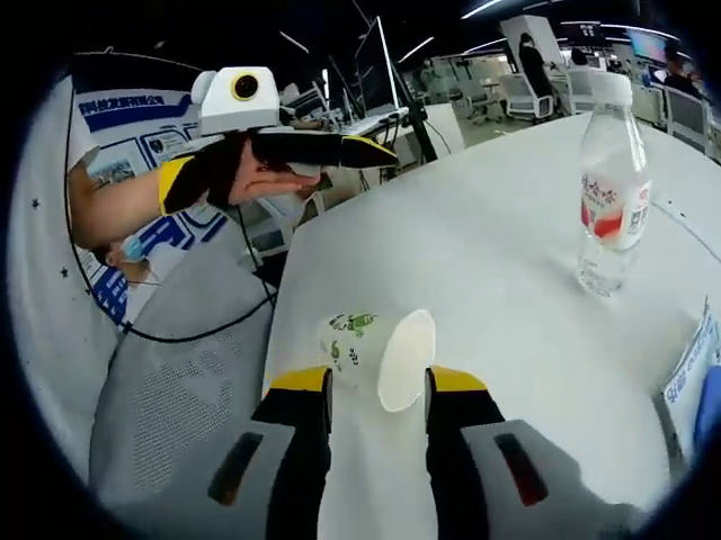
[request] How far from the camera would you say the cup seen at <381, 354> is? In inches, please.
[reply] 5.2 inches
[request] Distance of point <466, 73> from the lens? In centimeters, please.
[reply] 338.8 centimeters
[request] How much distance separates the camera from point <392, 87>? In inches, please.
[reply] 15.9 inches
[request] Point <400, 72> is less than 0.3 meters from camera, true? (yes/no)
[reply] No
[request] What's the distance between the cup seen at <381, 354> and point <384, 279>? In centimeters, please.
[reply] 15.3 centimeters
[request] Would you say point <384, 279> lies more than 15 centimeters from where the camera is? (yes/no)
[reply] Yes
